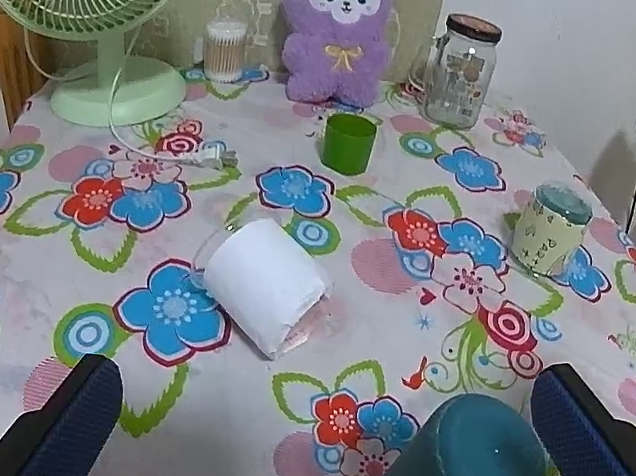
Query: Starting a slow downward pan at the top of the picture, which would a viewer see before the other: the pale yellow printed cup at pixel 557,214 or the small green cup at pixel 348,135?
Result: the small green cup
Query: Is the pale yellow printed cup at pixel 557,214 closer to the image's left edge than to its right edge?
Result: no
